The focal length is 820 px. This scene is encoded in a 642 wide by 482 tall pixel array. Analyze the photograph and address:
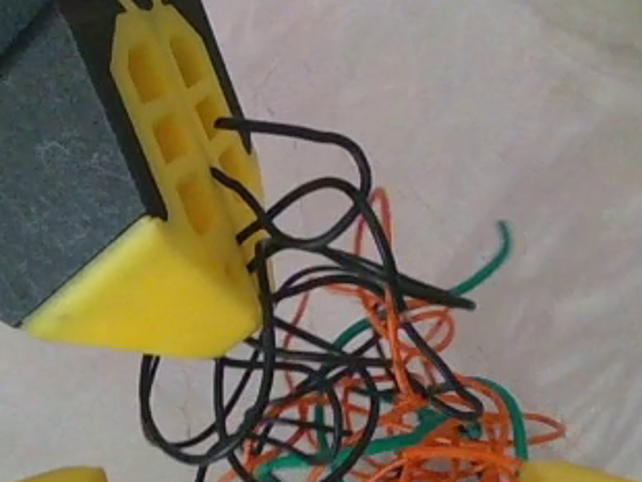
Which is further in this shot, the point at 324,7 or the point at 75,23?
the point at 324,7

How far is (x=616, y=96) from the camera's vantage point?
30.6 cm

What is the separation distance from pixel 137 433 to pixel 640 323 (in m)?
0.16

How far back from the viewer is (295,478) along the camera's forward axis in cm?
22.8

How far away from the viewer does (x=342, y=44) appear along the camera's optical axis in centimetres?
36.7

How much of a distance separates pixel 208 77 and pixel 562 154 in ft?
0.58

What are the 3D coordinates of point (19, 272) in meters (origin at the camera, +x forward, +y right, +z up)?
(0.132, -0.049, -0.005)

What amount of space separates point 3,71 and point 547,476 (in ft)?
0.31

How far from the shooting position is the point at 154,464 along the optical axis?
259 millimetres

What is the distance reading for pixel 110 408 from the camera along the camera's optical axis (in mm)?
276

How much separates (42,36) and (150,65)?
2.2 cm

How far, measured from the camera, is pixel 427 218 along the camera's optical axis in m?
0.29

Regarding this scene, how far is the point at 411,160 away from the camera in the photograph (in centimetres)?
31.2

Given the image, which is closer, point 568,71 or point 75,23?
point 75,23

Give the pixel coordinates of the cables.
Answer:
(371, 478)

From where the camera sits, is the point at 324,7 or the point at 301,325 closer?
the point at 301,325

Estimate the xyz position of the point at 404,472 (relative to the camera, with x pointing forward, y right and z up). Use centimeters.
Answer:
(21.5, 2.2, -6.0)

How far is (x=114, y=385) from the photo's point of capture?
0.921 ft
